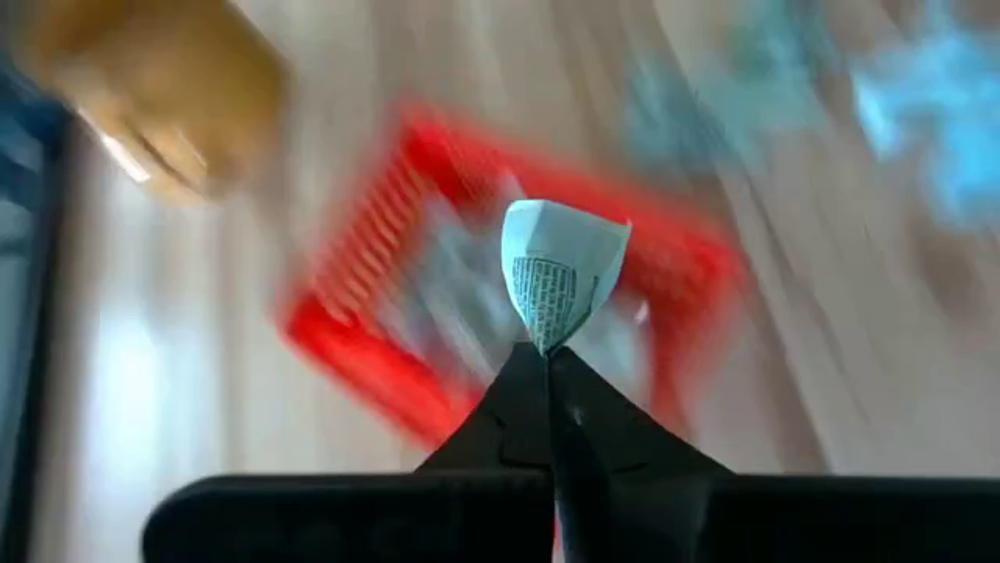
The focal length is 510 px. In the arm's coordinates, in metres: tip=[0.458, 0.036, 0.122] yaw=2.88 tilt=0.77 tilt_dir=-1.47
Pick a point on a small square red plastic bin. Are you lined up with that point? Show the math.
Small square red plastic bin: pixel (446, 161)
Spot straight below the gripper: (617, 425)
Offset right in the picture: about -0.065 m
Offset up in the picture: about 0.117 m
Picture right, in the arm's axes = (cos(yaw), sin(yaw)) = (cos(2.88), sin(2.88)) = (-0.966, 0.259)
Picture up, in the arm's axes = (-sin(yaw), cos(yaw)) = (-0.259, -0.966)
Move = offset right * picture right + offset up * picture up = -0.065 * (-0.966, 0.259) + 0.117 * (-0.259, -0.966) = (0.032, -0.130) m
New position = tip + move = (0.458, 0.036) + (0.032, -0.130) = (0.490, -0.094) m
Distance to move = sqrt(0.032^2 + (-0.130)^2) = 0.134 m
Lined up (within 0.02 m)? 0.134 >= 0.02, so no
